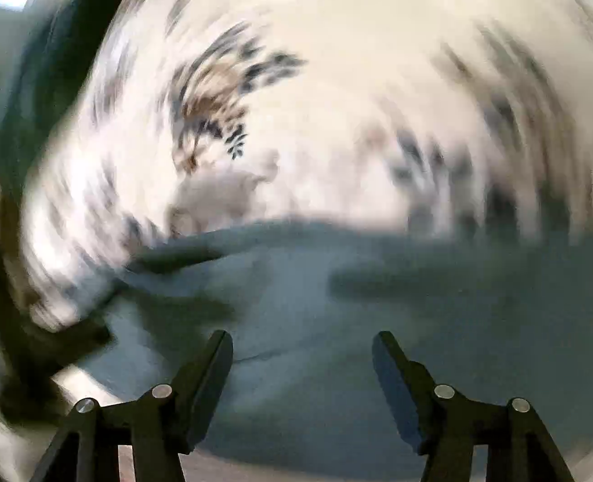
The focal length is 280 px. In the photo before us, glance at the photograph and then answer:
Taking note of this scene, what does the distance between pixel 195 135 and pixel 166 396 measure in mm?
225

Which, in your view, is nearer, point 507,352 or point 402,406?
point 402,406

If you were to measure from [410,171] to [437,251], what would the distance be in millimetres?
54

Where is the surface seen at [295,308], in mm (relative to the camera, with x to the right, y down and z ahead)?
(-1, 48, 196)

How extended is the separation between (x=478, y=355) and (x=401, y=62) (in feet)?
0.694

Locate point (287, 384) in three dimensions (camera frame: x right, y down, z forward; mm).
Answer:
(-7, 107, 191)

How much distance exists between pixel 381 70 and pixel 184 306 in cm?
25.5

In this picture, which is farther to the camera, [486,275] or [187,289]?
[187,289]

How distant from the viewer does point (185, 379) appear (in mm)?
82

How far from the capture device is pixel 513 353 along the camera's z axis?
0.436 ft

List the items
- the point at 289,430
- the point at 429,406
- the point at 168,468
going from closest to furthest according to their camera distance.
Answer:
the point at 168,468, the point at 429,406, the point at 289,430

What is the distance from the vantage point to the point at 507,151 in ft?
0.468

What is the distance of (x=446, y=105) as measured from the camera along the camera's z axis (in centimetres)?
15.3

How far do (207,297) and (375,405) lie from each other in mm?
159

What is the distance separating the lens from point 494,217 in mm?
148

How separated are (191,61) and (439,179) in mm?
284

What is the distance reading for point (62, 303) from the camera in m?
0.336

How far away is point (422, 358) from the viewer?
157 millimetres

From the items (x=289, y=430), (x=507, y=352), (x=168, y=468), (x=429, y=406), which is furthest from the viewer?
(x=289, y=430)

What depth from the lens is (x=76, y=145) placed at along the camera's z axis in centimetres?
36.6

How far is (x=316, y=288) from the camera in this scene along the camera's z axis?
19.2 centimetres

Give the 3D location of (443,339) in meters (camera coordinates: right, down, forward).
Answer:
(0.095, 0.062, 0.154)
